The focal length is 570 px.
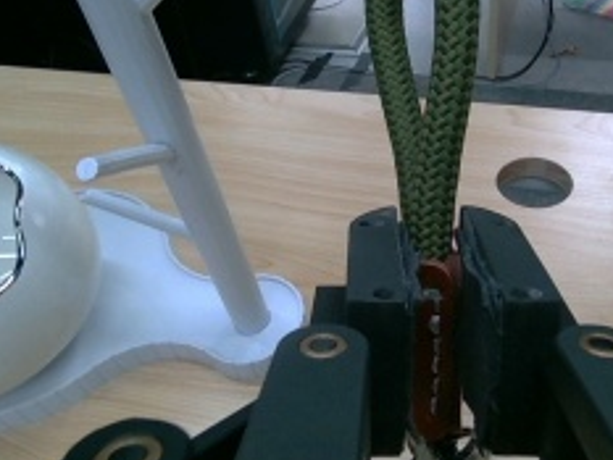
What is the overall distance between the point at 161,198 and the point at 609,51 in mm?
1606

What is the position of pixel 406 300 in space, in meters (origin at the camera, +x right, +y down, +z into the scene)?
(0.014, 0.010, 0.077)

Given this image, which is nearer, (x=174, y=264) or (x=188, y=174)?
(x=188, y=174)

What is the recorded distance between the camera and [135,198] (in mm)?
416

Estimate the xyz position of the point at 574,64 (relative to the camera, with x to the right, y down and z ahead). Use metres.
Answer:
(0.775, -0.481, 1.560)

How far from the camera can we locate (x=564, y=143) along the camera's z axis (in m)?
0.385

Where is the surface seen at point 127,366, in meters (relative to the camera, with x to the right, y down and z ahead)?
(-0.095, 0.074, 0.324)

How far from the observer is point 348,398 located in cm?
6.3

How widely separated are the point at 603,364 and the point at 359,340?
3.0 cm

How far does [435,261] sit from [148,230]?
1.024ft

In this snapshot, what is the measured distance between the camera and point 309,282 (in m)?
0.343

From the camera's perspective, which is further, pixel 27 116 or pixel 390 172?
pixel 27 116

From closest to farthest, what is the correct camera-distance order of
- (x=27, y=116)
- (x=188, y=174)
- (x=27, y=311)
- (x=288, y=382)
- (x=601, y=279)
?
1. (x=288, y=382)
2. (x=188, y=174)
3. (x=27, y=311)
4. (x=601, y=279)
5. (x=27, y=116)

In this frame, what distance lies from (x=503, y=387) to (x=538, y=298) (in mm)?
13

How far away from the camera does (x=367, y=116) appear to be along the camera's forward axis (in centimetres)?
44.8

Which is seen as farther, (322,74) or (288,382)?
(322,74)

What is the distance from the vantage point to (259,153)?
0.439 meters

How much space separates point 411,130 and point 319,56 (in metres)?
1.807

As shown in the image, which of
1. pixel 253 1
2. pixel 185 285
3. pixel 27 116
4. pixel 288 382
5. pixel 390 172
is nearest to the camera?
pixel 288 382

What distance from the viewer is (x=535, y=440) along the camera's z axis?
77mm

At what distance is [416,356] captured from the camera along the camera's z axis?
93 mm

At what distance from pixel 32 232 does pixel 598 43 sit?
1.766 m

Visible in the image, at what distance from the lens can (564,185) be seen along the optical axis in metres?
0.366
